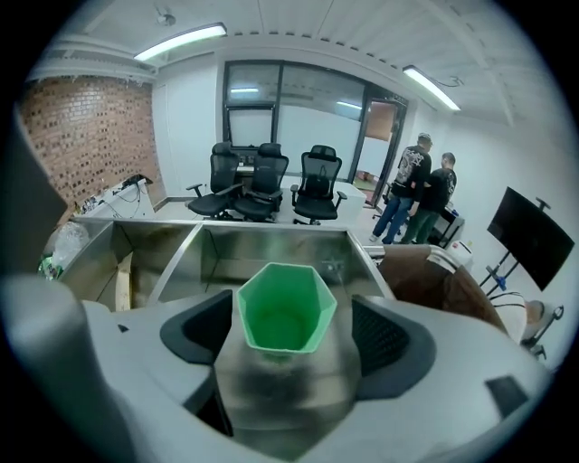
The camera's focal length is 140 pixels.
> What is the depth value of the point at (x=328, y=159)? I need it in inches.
60.8 inches.
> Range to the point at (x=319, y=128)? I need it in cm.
211.9 centimetres.
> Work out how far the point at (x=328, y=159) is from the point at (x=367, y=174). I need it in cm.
179.4 centimetres.
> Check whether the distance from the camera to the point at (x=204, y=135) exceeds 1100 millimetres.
Yes.
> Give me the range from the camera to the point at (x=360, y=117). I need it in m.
1.979 metres.
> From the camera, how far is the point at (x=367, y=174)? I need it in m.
2.728 metres.
